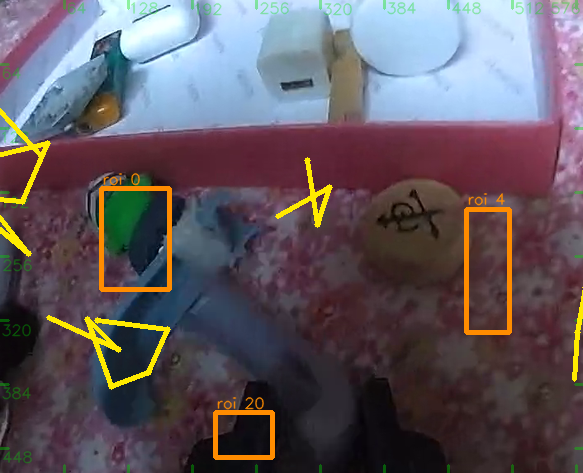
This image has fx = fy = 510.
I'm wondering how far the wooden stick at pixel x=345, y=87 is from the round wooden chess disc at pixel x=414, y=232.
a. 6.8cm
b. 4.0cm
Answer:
a.
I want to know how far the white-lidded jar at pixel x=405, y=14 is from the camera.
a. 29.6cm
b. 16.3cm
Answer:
b.
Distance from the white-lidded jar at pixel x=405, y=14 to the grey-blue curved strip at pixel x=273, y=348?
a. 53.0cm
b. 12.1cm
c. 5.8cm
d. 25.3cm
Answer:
b.
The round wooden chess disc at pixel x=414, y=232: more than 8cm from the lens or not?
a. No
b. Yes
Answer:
b.
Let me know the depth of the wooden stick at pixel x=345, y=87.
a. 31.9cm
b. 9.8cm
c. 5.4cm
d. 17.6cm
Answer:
d.
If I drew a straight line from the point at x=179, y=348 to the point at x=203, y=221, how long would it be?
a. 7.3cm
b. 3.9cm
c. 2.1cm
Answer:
b.
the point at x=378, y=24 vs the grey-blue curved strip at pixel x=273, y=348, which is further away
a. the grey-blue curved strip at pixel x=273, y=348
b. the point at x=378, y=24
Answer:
b.
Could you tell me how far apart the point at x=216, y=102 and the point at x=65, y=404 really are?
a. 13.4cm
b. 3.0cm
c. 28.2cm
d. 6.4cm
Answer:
a.
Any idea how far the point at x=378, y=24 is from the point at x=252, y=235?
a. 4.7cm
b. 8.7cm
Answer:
b.
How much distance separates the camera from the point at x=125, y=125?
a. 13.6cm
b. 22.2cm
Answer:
b.
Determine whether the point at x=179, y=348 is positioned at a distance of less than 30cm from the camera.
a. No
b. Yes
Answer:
b.
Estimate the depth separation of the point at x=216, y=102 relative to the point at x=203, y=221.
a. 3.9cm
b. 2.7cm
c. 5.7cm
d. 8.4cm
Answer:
c.
